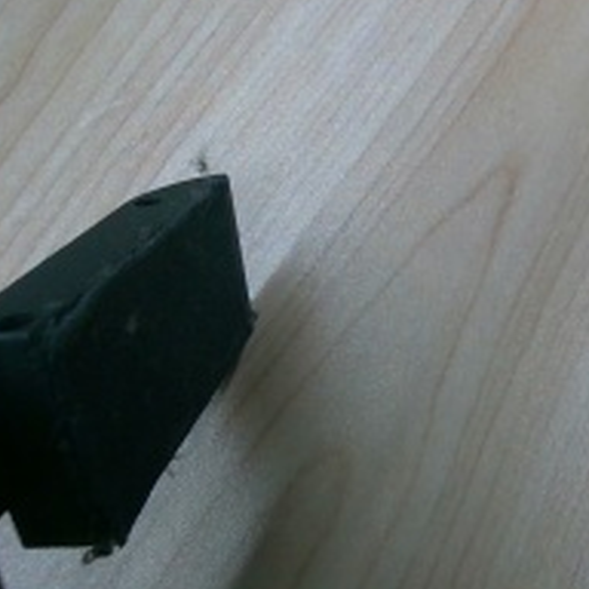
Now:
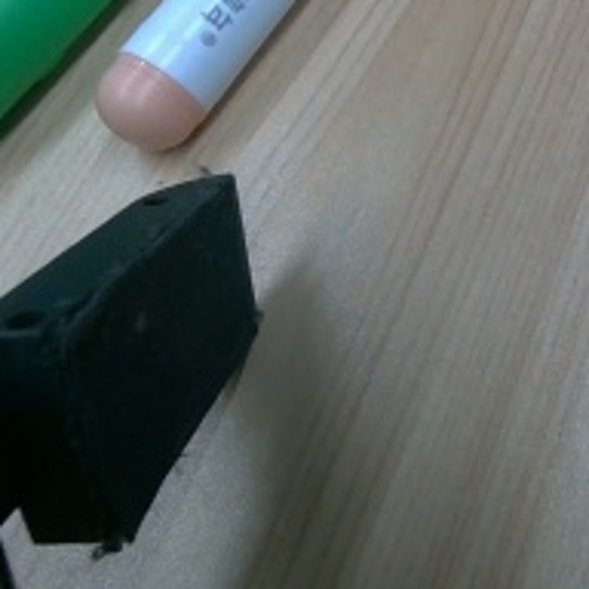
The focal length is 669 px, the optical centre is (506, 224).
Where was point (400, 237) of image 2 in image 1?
out of view
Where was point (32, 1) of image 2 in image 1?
out of view
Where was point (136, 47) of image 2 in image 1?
out of view
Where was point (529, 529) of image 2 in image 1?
out of view
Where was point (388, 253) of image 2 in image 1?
out of view
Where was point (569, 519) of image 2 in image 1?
out of view
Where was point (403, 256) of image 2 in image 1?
out of view
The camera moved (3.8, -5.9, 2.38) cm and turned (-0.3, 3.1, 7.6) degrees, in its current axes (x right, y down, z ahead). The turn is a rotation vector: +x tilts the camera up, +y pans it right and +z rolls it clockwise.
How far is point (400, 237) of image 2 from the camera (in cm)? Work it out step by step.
Match in image 1: out of view, so can't triangulate
Estimated depth ≈ 10.2 cm
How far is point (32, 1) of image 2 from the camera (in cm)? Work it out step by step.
Match in image 1: out of view, so can't triangulate
Estimated depth ≈ 10.2 cm
